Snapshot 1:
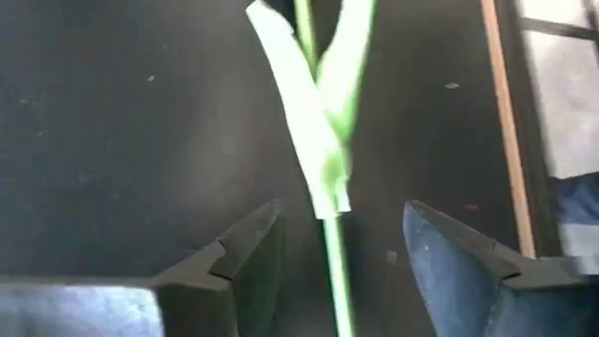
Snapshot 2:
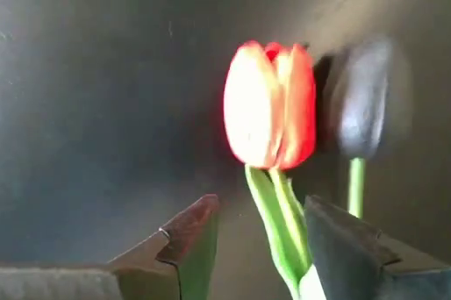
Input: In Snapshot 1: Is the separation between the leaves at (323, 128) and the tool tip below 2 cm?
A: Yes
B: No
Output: B
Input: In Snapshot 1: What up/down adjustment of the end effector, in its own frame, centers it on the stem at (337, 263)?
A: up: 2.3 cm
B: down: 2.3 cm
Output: B
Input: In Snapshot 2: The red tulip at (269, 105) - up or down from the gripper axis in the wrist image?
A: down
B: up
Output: B
